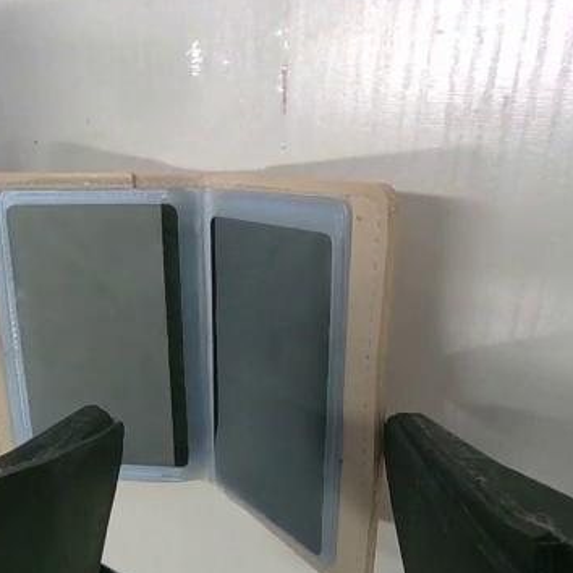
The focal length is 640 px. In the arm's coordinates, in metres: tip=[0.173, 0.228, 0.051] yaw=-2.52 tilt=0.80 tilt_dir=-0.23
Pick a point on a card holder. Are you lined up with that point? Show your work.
Card holder: at (203, 306)
Where the gripper would land if lowered straight down: (292, 397)
Gap right in the picture: about -0.039 m
Gap up in the picture: about 0.017 m
Picture right, in the arm's axes = (cos(yaw), sin(yaw)) = (cos(-2.52), sin(-2.52)) = (-0.813, -0.582)
Picture up, in the arm's axes = (-sin(yaw), cos(yaw)) = (0.582, -0.813)
Move = gap right * picture right + gap up * picture up = -0.039 * (-0.813, -0.582) + 0.017 * (0.582, -0.813) = (0.042, 0.009) m
New position = tip + move = (0.173, 0.228) + (0.042, 0.009) = (0.215, 0.237) m
Distance to move = sqrt(0.042^2 + 0.009^2) = 0.043 m
Lined up (within 0.02 m)? 0.043 >= 0.02, so no
